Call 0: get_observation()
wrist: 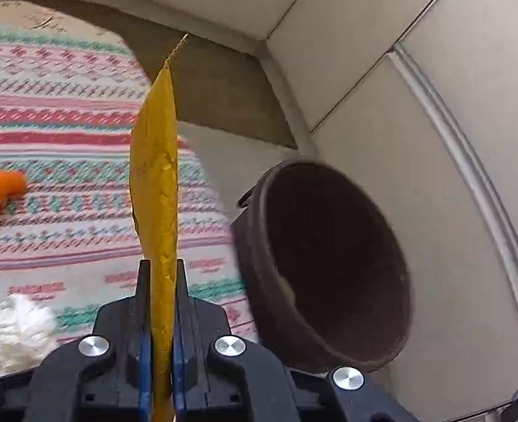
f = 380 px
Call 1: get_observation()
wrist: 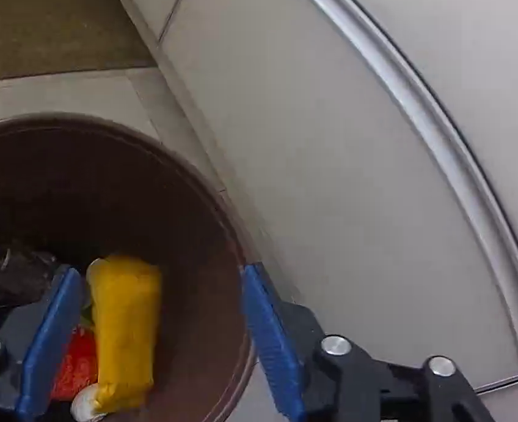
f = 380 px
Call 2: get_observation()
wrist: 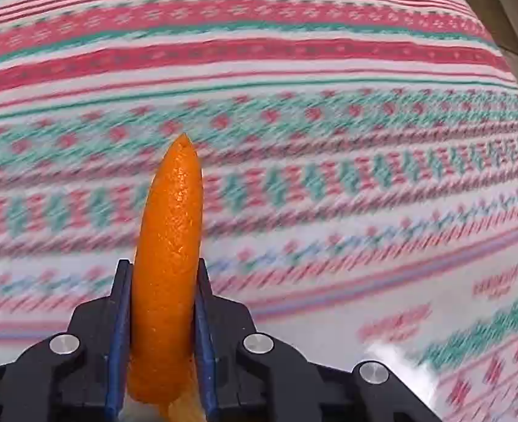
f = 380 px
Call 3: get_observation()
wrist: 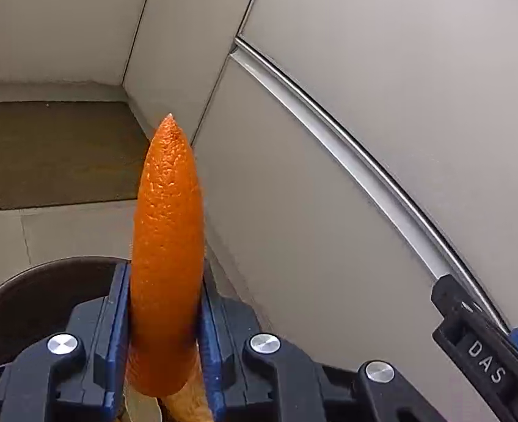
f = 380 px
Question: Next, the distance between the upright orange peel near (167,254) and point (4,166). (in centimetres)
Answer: 80.1 cm

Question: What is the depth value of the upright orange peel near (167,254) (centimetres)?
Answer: 9.4 cm

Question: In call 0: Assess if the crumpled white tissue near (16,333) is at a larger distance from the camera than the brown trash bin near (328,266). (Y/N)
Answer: N

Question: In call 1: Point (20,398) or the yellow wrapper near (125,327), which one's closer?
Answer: point (20,398)

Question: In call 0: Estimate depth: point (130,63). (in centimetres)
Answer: 41.6 cm

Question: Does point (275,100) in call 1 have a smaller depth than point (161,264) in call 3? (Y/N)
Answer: N

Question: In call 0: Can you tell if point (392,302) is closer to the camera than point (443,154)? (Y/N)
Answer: Y

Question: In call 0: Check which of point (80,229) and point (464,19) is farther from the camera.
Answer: point (464,19)

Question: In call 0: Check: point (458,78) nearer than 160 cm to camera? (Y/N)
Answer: Y

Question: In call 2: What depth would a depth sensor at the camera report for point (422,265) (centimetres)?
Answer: 16.7 cm

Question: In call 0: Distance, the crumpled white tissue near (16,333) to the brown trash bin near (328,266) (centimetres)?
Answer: 47.1 cm

